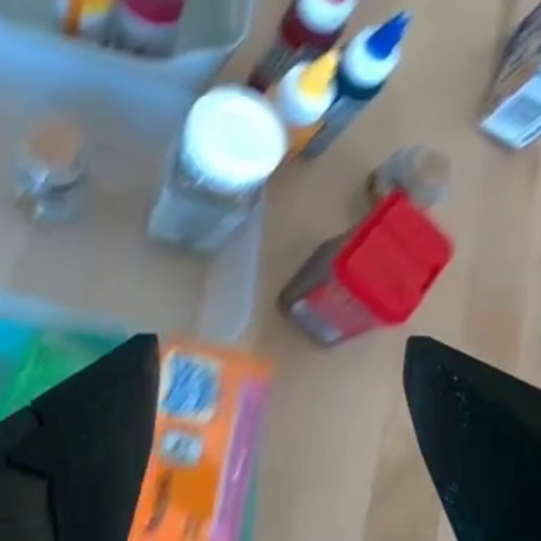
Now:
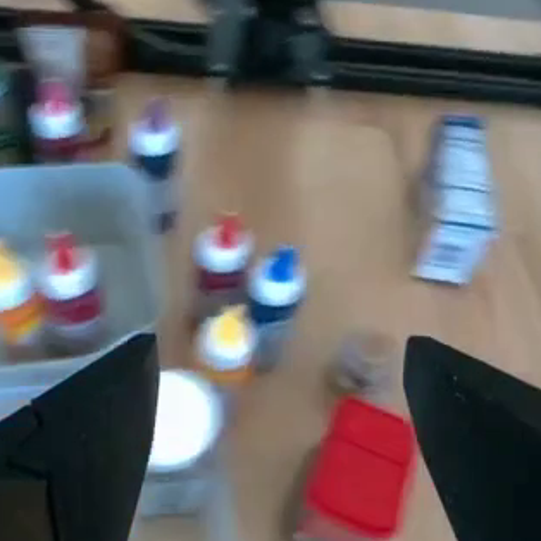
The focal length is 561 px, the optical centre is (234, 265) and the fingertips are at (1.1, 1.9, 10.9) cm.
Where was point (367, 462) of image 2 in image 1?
[398, 254]
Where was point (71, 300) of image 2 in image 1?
out of view
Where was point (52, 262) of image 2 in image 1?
out of view
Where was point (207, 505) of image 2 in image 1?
[222, 252]
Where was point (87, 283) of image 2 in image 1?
out of view
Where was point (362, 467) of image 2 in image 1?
[392, 256]
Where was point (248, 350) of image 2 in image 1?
[325, 113]
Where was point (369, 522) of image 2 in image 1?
[384, 306]
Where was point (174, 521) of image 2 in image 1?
[184, 257]
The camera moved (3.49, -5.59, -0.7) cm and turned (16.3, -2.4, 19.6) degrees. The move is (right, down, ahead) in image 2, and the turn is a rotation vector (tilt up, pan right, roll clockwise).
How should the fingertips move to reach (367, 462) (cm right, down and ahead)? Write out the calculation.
Same point in image 1: (398, 254)
Lens distortion: small
Corrected for the turn = (398, 254) rotated by (-16.3, 2.4, -19.6) degrees = (441, 353)
Disparity in y = 353 - 462 = -109 px
Pixels from centre = 353 - 265 = 88 px
Depth = (focal length * move down - pixels from centre * move ahead) / disparity = (561 * (-5.59) - 88 * (-0.7)) / (-109) = (-3135.99 - (-61.6)) / (-109) = -3074.39 / (-109) = 28.2 cm
Right of the camera = (x - centre x) * depth / focal length = (367 - 234) * 28.2 / 561 = 6.7 cm
Down from the camera = (y - centre y) * depth / focal length = (462 - 265) * 28.2 / 561 = 9.9 cm
Offset = (right, down, depth) - fingertips = (6.7, 9.9, 28.2) - (1.1, 1.9, 10.9) = (5.6, 8.0, 17.3) cm
Between the fingers? no
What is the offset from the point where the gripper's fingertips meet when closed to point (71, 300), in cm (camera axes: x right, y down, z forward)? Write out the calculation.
Same point in image 1: out of view, so can't triangulate
Estimated depth ≈ 31.8 cm
Right of the camera = (x - centre x) * depth / focal length = (71 - 234) * 31.8 / 561 = -9.2 cm
Down from the camera = (y - centre y) * depth / focal length = (300 - 265) * 31.8 / 561 = 2.0 cm
Offset = (right, down, depth) - fingertips = (-9.2, 2.0, 31.8) - (1.1, 1.9, 10.9) = (-10.3, 0.1, 20.9) cm
Between the fingers? no
